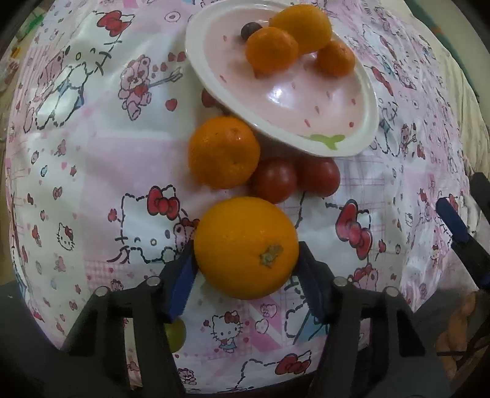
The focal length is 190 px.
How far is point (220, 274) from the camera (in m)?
0.086
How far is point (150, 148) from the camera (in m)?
0.109
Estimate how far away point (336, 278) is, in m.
0.075
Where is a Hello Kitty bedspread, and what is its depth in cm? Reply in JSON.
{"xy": [91, 147], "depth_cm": 9.2}
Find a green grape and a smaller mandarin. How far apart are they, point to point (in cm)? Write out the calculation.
Green grape: at (177, 333), depth ≈ 9.3 cm
Smaller mandarin: at (223, 152), depth ≈ 9.9 cm
Offset across the image ≈ 11.7 cm
Depth offset = 9.9 - 9.3 = 0.6 cm
Total distance = √(offset across the image² + depth offset²) = √(11.7² + 0.6²) = 11.7 cm
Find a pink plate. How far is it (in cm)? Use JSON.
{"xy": [352, 122], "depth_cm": 15.3}
